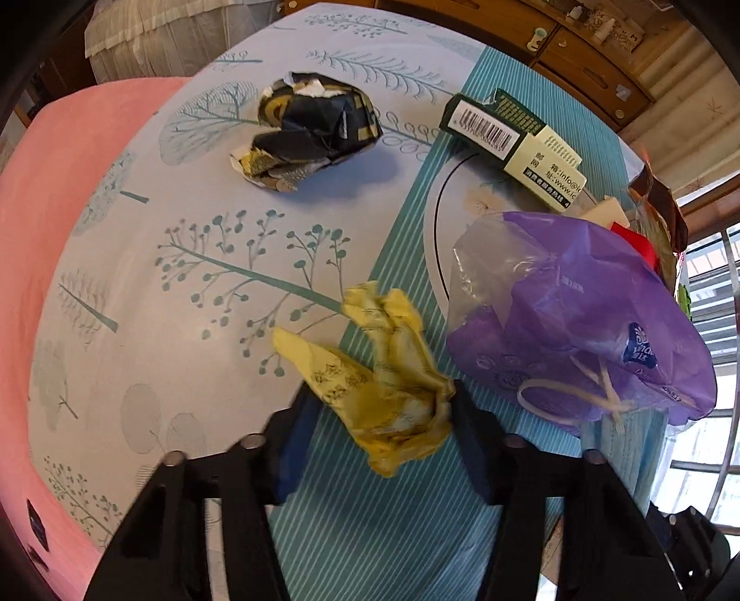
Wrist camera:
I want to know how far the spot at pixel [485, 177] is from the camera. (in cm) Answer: 17.5cm
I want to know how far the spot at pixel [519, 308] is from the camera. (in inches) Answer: 3.1in
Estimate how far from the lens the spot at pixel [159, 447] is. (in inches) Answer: 4.5in
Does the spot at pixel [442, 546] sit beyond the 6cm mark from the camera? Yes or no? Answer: yes
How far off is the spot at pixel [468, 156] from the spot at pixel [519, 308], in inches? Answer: 5.9in
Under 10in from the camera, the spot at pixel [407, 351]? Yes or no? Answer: yes
